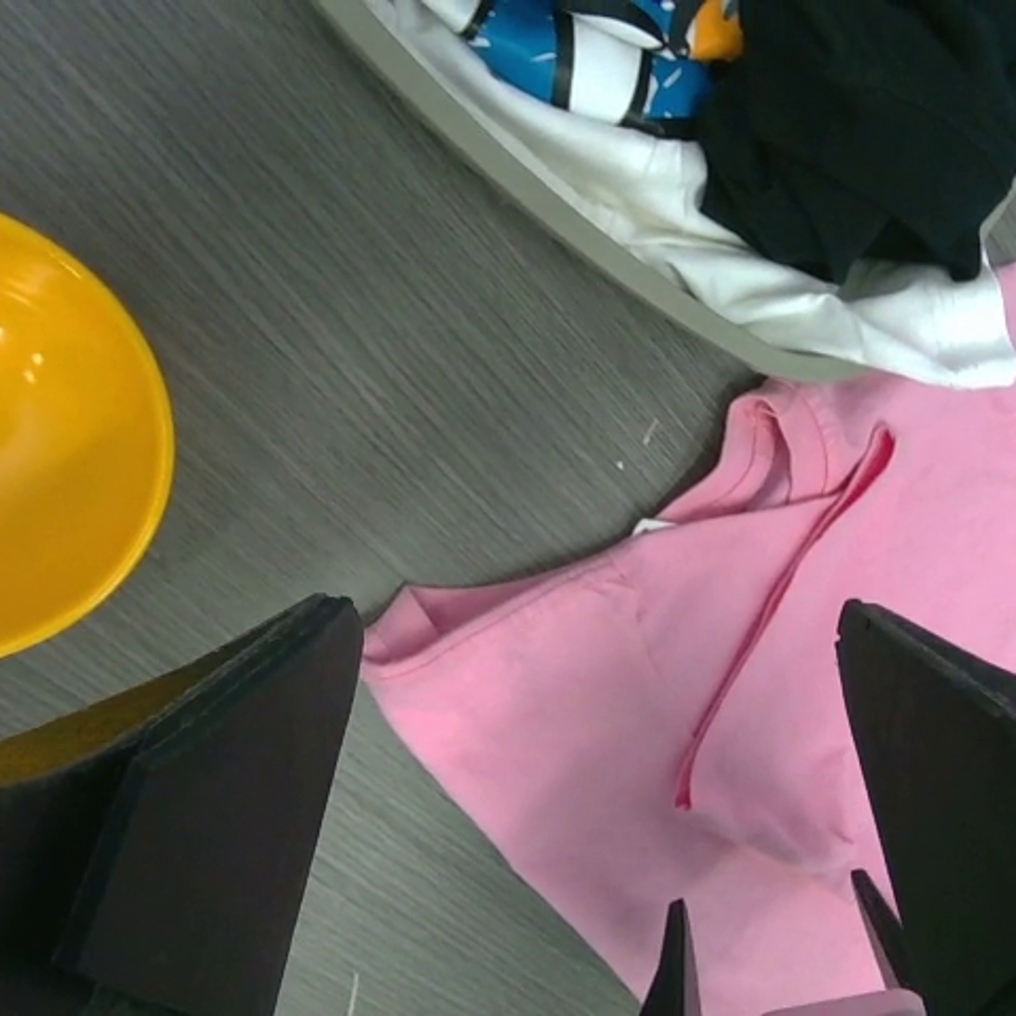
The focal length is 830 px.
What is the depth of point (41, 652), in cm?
25.4
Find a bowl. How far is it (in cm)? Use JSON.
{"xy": [24, 424], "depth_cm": 23.2}
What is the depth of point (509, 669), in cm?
29.9
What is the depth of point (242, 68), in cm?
25.0
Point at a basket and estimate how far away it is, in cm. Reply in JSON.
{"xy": [549, 202], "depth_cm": 23.1}
